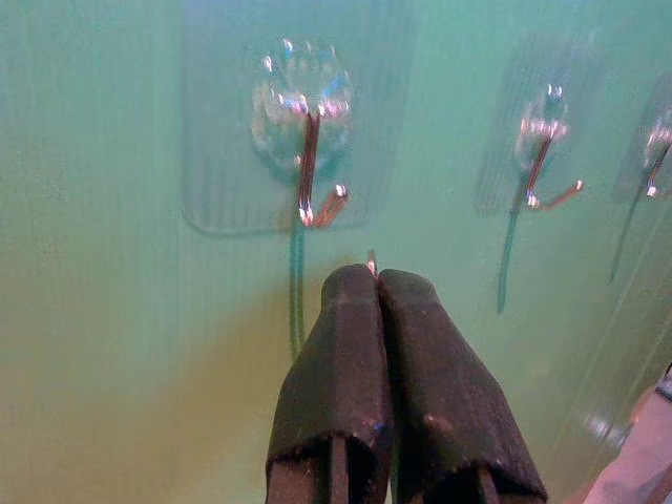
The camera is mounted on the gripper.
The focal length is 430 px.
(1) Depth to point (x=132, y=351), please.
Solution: Approx. 9.6 cm.
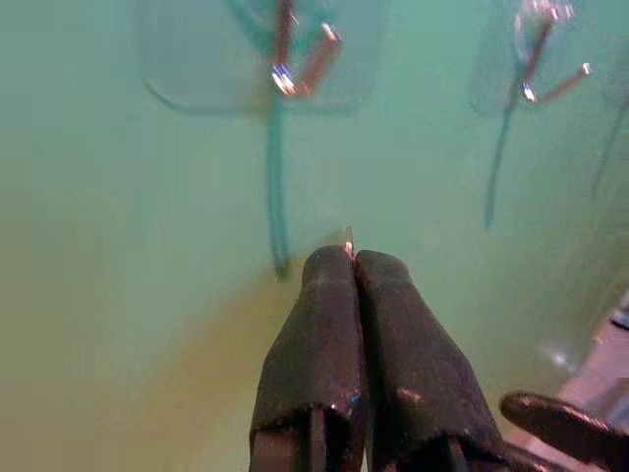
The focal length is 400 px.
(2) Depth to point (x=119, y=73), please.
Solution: Approx. 6.3 cm.
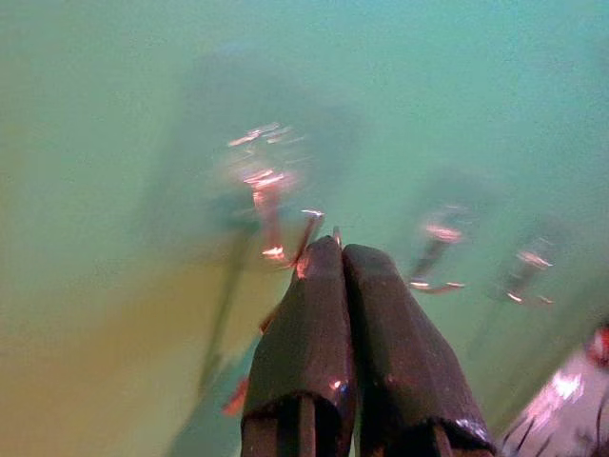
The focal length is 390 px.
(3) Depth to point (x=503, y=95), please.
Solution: Approx. 13.3 cm.
